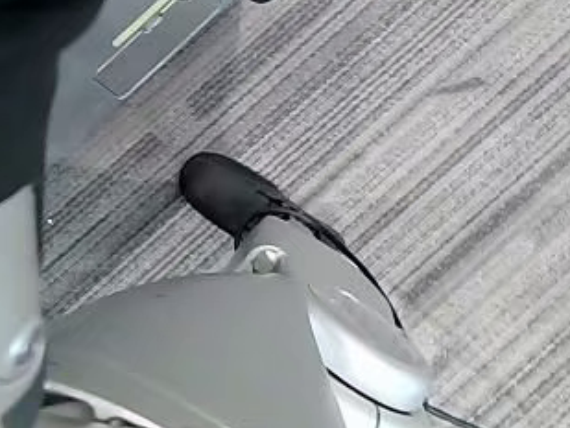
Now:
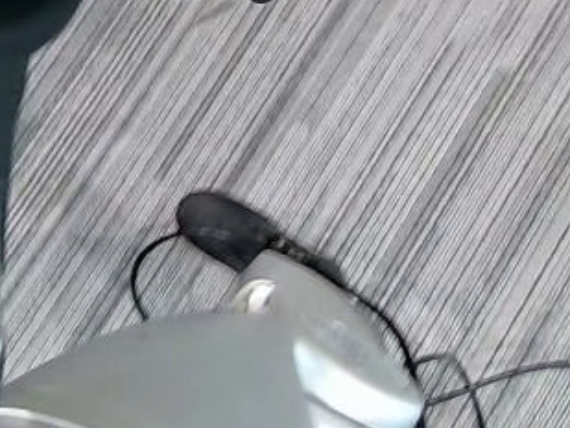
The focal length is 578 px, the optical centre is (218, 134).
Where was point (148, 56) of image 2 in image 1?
[382, 118]
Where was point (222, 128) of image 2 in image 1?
[447, 220]
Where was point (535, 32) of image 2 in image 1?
out of view
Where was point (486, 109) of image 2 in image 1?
out of view
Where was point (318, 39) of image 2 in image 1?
out of view
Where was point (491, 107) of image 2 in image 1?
out of view
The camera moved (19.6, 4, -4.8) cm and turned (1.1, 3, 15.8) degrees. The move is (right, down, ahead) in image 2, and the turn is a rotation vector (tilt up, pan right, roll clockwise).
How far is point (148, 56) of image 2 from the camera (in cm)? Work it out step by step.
In image 1: (382, 118)
Lens distortion: small
With the camera's turn undone = (382, 118) rotated by (-1.1, -3, -15.8) degrees = (341, 90)
Shift in x = 341 - 148 = 193 px
Pixels from centre = 341 - 218 = 123 px
Depth = (focal length * move right - pixels from centre * move ahead) / shift = (578 * 19.6 - 123 * (-4.8)) / 193 = (11328.8 - (-590.4)) / 193 = 11919.2 / 193 = 61.8 cm
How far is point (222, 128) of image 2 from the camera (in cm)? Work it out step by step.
In image 1: (447, 220)
Lens distortion: small
With the camera's turn undone = (447, 220) rotated by (-1.1, -3, -15.8) degrees = (429, 169)
Shift in x = 429 - 222 = 207 px
Pixels from centre = 429 - 218 = 211 px
Depth = (focal length * move right - pixels from centre * move ahead) / shift = (578 * 19.6 - 211 * (-4.8)) / 207 = (11328.8 - (-1012.8)) / 207 = 12341.6 / 207 = 59.6 cm
